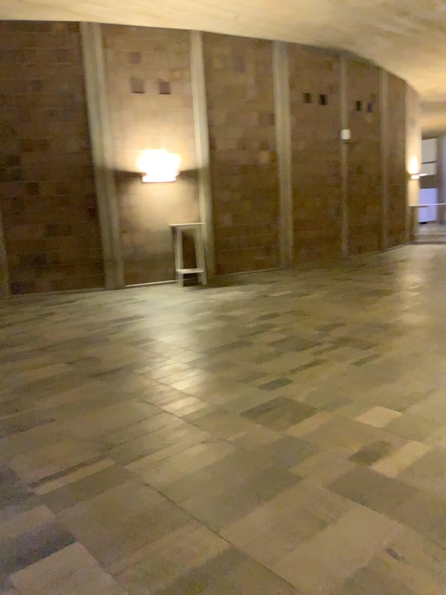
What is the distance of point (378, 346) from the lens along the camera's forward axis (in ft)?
15.3

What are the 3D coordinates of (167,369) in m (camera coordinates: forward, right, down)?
(4.32, -0.48, 0.69)

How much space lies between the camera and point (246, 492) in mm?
2400

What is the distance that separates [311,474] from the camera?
254 cm

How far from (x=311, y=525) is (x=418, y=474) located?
0.70 metres

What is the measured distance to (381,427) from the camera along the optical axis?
301cm

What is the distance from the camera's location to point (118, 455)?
9.31 ft

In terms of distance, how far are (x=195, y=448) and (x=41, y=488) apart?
845mm

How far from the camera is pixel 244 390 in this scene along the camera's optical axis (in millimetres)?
3746

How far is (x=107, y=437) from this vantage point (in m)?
3.08

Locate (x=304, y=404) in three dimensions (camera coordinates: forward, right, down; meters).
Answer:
(3.42, 0.57, 0.79)

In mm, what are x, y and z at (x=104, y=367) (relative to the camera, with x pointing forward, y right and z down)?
(4492, -1067, 692)

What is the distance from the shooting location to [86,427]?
3.23m

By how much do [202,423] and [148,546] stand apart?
3.89 ft

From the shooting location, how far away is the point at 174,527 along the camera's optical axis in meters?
2.17

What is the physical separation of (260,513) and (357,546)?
448 millimetres
